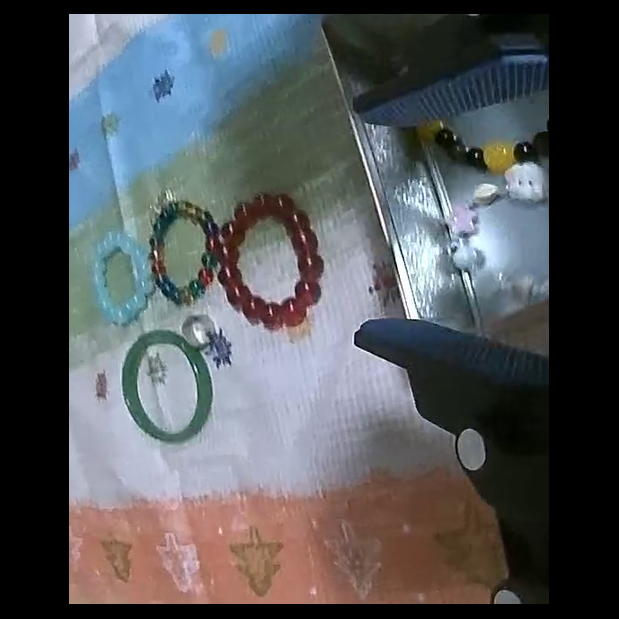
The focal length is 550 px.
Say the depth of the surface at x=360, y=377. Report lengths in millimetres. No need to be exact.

273

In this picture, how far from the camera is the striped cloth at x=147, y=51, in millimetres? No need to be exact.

371

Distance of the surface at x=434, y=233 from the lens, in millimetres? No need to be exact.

229

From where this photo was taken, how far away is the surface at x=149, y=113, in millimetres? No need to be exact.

367

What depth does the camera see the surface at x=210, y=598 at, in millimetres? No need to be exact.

325

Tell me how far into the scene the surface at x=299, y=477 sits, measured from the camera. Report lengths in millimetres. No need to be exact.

291

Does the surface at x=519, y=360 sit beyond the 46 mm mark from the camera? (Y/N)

Y

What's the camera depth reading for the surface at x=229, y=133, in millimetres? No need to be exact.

324

